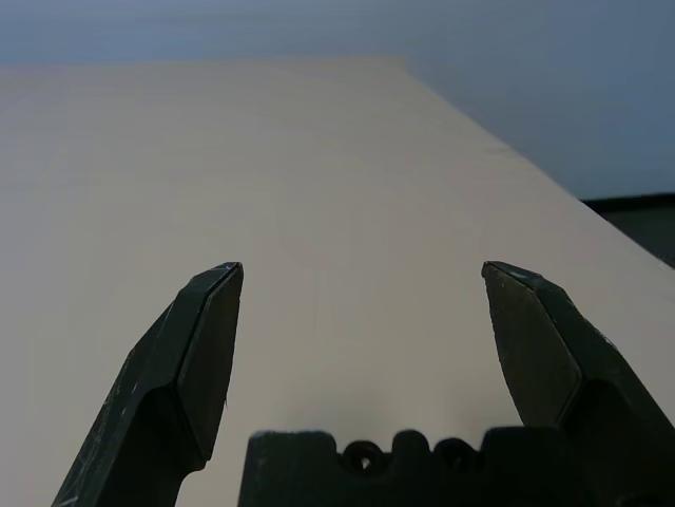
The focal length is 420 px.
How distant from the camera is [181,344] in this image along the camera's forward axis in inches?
3.22

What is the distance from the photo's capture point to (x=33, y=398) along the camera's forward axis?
0.207 m

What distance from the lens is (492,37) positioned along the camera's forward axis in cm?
84.5

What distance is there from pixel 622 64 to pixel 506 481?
1.186 metres

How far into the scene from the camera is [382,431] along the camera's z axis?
19.2 cm

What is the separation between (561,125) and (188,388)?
1.150 meters

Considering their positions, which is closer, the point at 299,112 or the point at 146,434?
the point at 146,434

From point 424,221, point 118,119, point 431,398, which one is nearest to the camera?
point 431,398

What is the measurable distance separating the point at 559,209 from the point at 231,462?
327mm

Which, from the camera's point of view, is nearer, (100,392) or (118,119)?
(100,392)

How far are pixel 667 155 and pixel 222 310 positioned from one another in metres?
1.419

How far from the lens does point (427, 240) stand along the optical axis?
321 millimetres

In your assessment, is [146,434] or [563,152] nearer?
[146,434]

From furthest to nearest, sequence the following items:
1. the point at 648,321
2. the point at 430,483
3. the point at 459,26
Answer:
the point at 459,26
the point at 648,321
the point at 430,483

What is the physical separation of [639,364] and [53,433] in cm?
29.9

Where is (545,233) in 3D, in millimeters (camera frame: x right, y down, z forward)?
(170, -14, 327)

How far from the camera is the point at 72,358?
22.9cm

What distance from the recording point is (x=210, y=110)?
1.970ft

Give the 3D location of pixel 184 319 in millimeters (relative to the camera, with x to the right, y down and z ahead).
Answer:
(-31, 14, 89)

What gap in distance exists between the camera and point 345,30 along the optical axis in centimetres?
77.7

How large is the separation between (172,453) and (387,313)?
18.8 centimetres

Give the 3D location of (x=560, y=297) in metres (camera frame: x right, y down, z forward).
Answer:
(0.052, 0.010, 0.093)

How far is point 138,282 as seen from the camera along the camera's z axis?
283 mm
